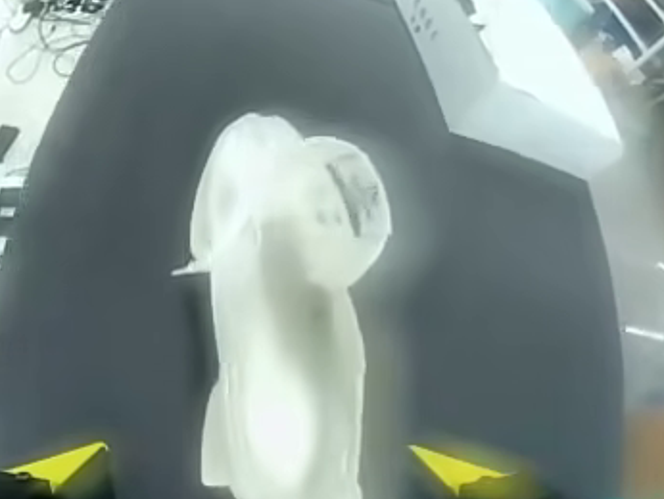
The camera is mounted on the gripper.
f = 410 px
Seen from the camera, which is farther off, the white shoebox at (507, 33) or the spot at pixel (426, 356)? white shoebox at (507, 33)
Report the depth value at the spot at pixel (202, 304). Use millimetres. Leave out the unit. 280
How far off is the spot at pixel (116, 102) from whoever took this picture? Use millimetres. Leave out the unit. 319
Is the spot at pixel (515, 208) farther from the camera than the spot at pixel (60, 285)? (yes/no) yes
